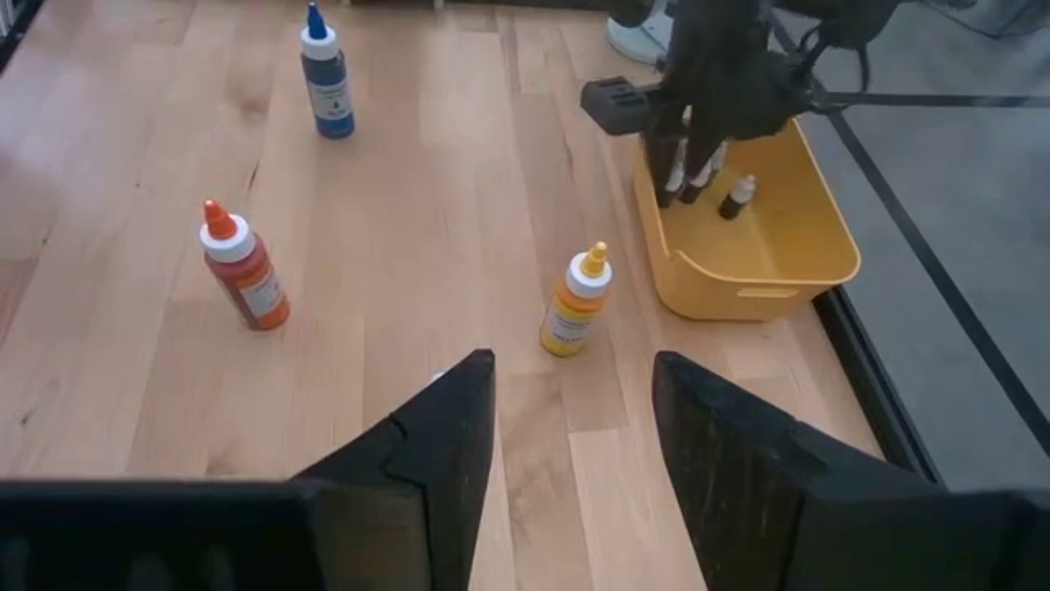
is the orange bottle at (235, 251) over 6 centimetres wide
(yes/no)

no

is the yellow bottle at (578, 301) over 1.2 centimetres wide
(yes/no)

yes

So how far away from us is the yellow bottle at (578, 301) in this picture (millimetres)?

About 345 millimetres.

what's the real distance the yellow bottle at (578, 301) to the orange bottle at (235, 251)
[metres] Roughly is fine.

Just about 0.21 metres.

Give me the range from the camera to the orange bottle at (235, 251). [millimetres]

Close to 315 millimetres.

